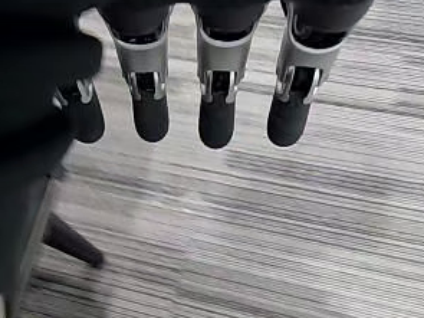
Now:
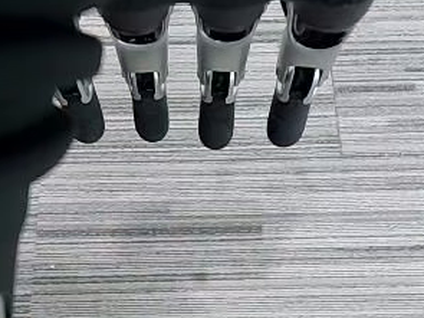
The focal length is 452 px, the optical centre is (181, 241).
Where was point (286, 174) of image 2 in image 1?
out of view
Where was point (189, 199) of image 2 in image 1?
[349, 296]
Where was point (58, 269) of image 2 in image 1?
out of view
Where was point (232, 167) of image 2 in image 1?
[409, 271]
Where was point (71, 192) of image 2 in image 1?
[220, 256]
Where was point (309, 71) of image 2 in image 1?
on the gripper
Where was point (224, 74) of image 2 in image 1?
on the gripper
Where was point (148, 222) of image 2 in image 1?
[298, 311]
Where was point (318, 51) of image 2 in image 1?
on the gripper
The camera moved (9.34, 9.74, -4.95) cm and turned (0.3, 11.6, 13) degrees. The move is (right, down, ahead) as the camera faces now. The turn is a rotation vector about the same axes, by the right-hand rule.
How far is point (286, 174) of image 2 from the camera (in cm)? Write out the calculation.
Same point in image 1: out of view, so can't triangulate
Depth ≈ 65.8 cm
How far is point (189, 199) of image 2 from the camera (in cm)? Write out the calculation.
Same point in image 1: (349, 296)
Lens distortion: small
Without the rotation = (349, 296) rotated by (-0.3, -11.6, -13) degrees = (259, 268)
Shift in x = 259 − 189 = 70 px
Pixels from centre = 259 − 181 = 78 px
Depth = (focal length × move right − pixels from centre × move ahead) ÷ shift = (452 × 9.34 − 78 × (-4.95)) ÷ 70 = (4221.68 − (-386.1)) ÷ 70 = 4607.78 ÷ 70 = 65.8 cm
